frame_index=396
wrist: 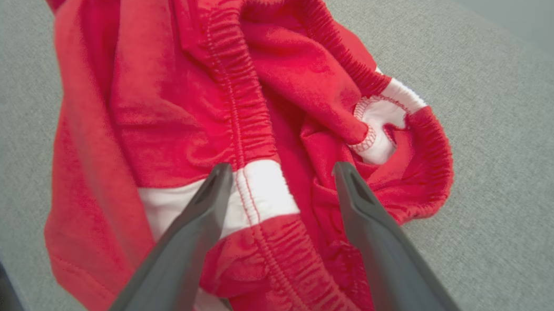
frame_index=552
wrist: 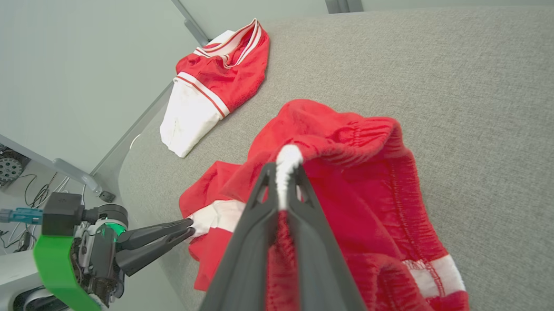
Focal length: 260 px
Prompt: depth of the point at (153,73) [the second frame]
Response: 108.9 cm.

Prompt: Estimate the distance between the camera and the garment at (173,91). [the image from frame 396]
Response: Close to 11.0 cm.

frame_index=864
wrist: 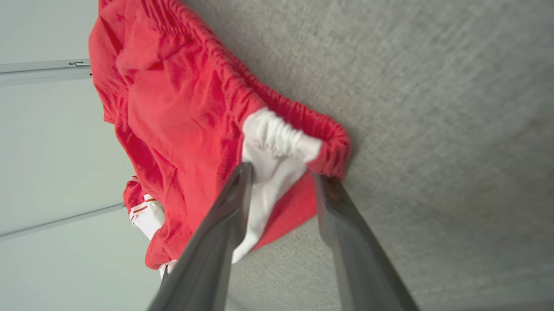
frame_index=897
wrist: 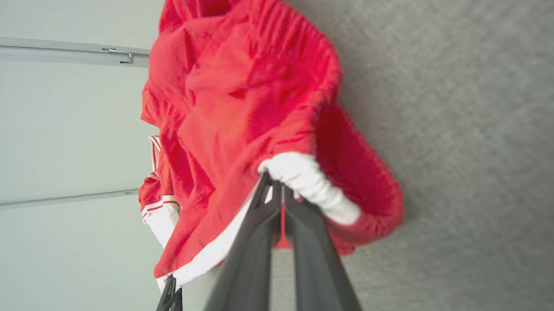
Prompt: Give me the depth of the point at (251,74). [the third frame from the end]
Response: Close to 36.0 cm.

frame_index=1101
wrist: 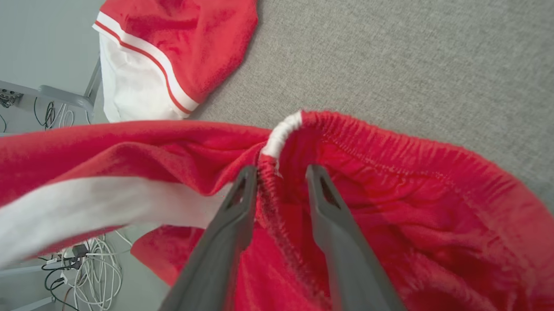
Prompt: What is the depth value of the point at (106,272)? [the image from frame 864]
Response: Its depth is about 104.2 cm.

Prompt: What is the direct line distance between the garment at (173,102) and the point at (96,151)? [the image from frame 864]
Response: approx 105.6 cm

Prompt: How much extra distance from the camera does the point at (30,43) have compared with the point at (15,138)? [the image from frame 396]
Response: About 2.8 cm further away.

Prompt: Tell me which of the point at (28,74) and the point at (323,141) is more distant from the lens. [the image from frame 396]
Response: Farther: the point at (28,74)

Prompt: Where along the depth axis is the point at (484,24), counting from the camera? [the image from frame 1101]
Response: Roughly 10.8 cm from the viewpoint.

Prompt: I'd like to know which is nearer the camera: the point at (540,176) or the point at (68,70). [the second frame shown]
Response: The point at (540,176).

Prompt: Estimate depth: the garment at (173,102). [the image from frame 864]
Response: About 13.0 cm.

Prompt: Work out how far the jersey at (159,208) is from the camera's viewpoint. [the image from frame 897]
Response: It's roughly 40.8 cm from the lens.

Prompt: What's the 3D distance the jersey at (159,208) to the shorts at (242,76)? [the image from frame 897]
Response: Around 35.4 cm.

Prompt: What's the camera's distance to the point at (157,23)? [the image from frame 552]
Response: The depth is 103.7 cm.

